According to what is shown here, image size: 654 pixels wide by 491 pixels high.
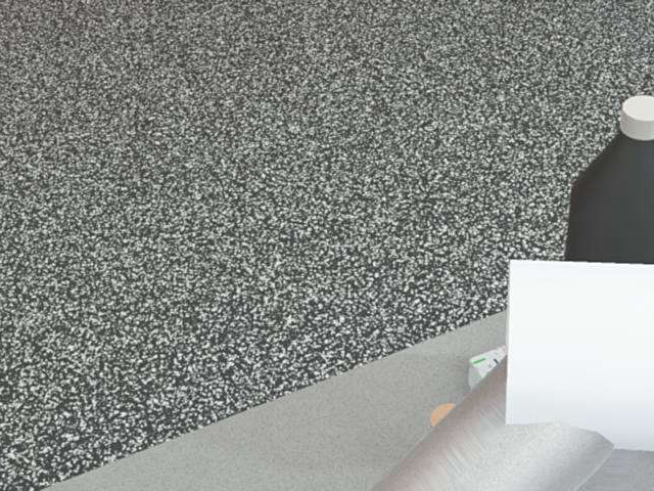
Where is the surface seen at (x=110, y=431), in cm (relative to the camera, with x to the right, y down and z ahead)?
(-36.7, 31.5, 176.1)

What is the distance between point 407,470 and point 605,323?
109 mm

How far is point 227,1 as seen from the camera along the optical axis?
285.9 centimetres

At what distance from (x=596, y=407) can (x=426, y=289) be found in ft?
5.022

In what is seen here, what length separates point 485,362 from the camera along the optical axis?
904 mm

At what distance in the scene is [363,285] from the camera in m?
1.976

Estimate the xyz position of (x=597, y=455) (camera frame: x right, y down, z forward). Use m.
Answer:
(0.115, 0.090, 0.439)

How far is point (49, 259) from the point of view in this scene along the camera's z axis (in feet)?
6.914

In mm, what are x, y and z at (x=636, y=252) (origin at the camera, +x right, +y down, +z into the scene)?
(219, 5, 729)

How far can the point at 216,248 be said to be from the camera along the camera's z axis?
209.2cm

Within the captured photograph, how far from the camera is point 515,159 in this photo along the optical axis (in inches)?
87.83

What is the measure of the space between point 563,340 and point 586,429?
0.133 ft

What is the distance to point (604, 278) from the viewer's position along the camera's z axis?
439mm

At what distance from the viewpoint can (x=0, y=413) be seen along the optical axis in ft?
5.940

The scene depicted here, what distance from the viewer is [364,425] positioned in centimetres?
90.9
